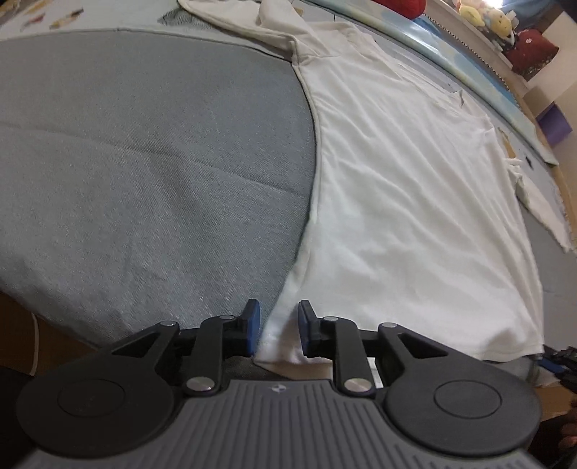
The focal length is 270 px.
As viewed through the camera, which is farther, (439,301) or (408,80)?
(408,80)

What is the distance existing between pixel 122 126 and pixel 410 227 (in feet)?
0.94

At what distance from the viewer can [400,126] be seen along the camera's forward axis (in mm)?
303

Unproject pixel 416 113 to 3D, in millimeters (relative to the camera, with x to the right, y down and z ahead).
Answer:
(203, -194, 334)

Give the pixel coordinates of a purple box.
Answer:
(554,122)

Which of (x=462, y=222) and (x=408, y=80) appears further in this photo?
(x=408, y=80)

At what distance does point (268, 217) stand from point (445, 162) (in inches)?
10.74

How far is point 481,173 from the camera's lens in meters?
0.34

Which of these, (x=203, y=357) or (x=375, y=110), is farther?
(x=375, y=110)

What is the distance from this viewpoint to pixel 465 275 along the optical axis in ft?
0.79

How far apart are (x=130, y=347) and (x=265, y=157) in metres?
0.19

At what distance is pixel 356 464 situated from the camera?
0.04 meters

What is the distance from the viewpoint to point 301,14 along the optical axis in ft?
1.23

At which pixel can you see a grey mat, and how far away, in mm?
(144, 162), 191 mm

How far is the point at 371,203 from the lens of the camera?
23.5 cm

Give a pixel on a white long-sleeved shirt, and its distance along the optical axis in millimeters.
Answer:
(414,201), 257 millimeters

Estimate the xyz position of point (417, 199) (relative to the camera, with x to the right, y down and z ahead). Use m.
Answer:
(0.146, -0.046, 0.260)

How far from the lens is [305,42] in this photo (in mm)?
300

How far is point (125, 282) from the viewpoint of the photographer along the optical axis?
15.8 centimetres

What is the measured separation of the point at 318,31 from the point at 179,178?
0.38m
